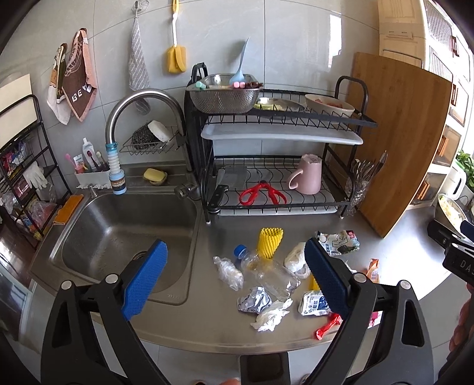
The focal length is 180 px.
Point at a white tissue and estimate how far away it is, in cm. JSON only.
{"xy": [270, 317], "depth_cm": 26.5}
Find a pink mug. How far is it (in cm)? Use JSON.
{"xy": [305, 179], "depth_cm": 50.5}
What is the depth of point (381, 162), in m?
0.359
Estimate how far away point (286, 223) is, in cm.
49.6
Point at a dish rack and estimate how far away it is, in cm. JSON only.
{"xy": [325, 127], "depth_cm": 36.5}
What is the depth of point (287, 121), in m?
0.377
